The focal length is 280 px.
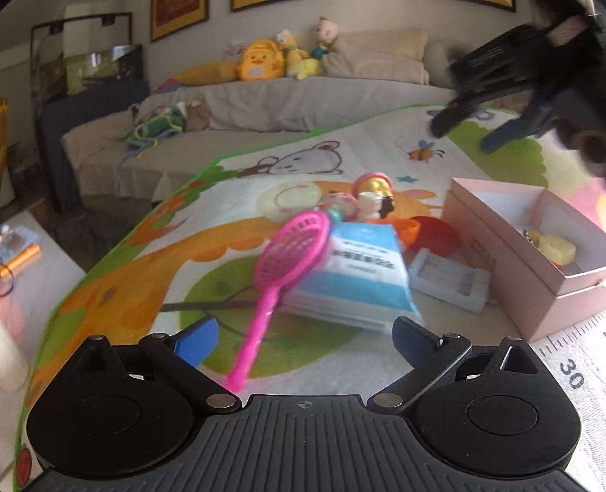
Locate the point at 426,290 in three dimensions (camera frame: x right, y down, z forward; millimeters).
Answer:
(106, 36, 230)

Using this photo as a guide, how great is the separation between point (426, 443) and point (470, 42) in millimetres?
1492

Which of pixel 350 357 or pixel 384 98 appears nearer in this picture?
pixel 350 357

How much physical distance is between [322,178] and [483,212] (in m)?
0.301

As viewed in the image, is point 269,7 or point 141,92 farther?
point 141,92

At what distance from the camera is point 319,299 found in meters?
0.196

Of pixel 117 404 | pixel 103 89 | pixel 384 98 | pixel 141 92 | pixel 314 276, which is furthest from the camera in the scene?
pixel 141 92

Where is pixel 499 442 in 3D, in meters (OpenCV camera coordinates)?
(0.042, 0.041, 0.039)

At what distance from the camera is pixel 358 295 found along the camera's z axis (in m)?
0.190

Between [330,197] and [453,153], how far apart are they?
365 mm

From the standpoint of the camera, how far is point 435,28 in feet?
2.991

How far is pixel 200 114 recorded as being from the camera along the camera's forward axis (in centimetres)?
138.8

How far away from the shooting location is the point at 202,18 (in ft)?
4.412

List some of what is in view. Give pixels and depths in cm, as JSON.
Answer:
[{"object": "matt pink cardboard box", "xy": [503, 242], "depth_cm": 21.0}, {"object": "blue-white packet", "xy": [363, 273], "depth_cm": 19.5}, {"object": "smooth printed mat", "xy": [234, 189], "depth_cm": 45.7}]

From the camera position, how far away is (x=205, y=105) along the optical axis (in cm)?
138.5

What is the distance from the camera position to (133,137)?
116.1cm

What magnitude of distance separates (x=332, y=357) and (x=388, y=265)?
76 mm

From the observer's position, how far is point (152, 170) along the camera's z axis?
95.1cm
